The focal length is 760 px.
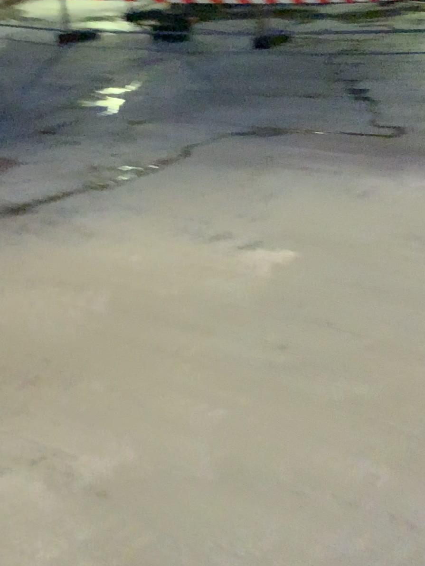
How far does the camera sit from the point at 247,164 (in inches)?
194

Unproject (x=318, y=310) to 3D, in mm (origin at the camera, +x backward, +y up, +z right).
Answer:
(-2995, -110, 419)

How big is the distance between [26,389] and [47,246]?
133 cm

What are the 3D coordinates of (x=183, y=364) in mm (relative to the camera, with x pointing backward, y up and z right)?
(-2720, -286, -102)

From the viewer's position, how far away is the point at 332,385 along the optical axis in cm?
250

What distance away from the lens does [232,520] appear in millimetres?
2000

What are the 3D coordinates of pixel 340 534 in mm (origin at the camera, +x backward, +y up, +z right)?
(-1913, -619, 315)

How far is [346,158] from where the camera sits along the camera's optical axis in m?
4.88

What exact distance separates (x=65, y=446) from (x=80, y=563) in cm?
48

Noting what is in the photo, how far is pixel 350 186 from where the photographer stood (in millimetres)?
4351

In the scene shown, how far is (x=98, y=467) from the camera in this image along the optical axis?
2.25 metres

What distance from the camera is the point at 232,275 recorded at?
337 cm

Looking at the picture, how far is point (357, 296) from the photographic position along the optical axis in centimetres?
308

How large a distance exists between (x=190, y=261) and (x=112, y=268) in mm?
366

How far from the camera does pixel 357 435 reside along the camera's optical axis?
7.39 feet
